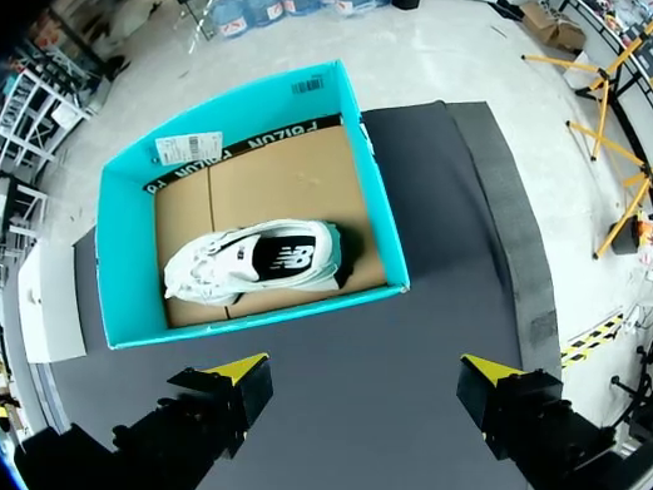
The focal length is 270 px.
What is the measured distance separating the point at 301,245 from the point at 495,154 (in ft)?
1.196

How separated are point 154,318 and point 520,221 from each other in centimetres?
64.6

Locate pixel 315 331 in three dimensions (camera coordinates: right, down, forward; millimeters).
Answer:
(-19, 126, 372)

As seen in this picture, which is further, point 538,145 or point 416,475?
point 538,145

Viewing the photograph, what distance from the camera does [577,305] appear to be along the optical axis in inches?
36.64

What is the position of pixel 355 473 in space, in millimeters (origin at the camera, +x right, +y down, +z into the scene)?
(32, 386, 322)

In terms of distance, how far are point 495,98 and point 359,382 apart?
172.8 cm

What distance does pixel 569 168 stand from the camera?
3.449 ft

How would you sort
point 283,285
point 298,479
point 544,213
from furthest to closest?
1. point 544,213
2. point 298,479
3. point 283,285

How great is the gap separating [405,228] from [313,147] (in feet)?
0.648

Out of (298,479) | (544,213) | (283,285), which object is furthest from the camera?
(544,213)

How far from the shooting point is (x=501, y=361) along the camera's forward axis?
1.044 ft

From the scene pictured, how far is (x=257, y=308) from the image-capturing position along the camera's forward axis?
385 mm

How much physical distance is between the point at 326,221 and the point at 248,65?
177.4cm

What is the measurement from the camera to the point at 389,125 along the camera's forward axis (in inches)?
16.11

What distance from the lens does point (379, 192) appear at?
0.249 metres

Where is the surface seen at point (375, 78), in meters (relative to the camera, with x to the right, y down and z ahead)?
(0.252, -1.009, 1.338)

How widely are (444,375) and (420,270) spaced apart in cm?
16.8

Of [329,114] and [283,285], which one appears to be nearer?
[283,285]

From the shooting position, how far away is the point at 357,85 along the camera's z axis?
4.406ft

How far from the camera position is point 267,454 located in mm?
348

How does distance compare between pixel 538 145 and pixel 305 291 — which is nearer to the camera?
pixel 305 291

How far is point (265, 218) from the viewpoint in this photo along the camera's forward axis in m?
0.406
